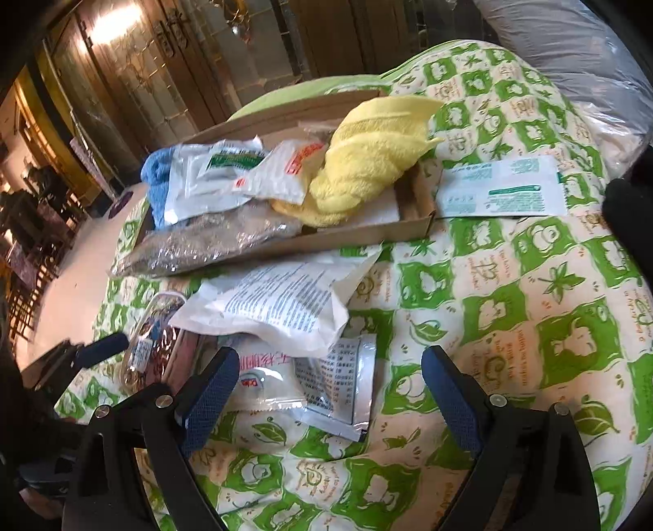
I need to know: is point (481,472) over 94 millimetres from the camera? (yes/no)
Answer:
No
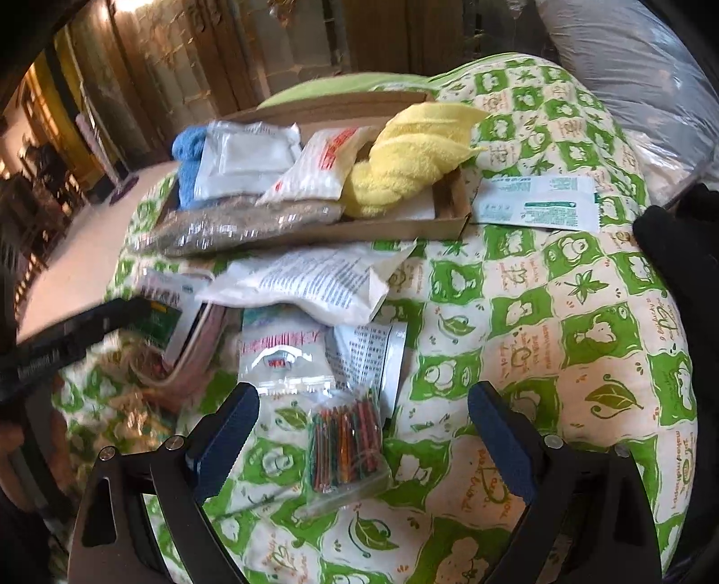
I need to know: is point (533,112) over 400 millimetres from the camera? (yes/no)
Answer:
No
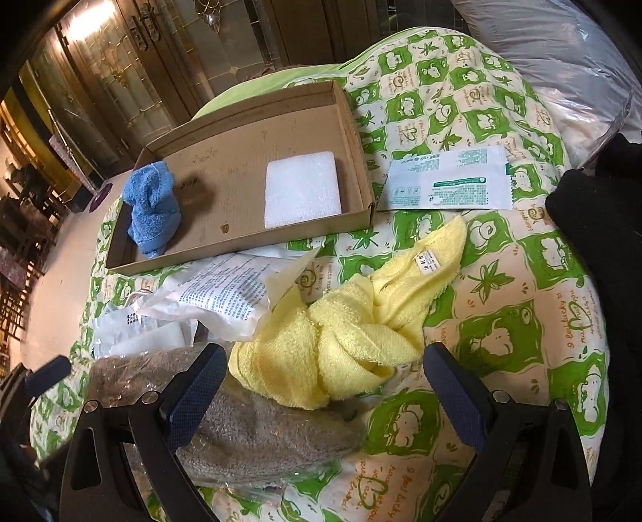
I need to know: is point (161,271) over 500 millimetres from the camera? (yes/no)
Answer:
No
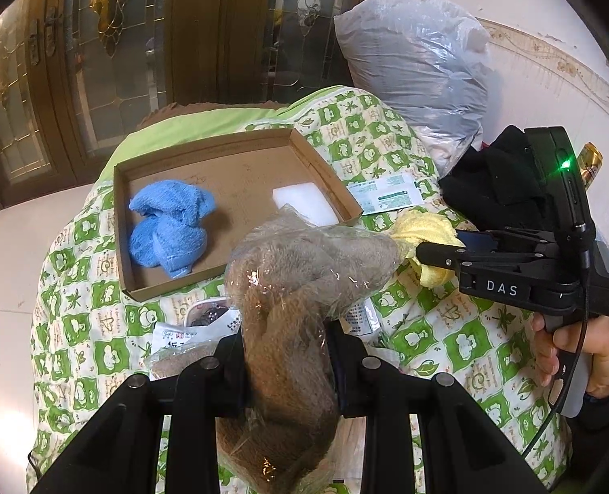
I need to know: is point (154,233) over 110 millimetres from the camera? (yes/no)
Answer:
Yes
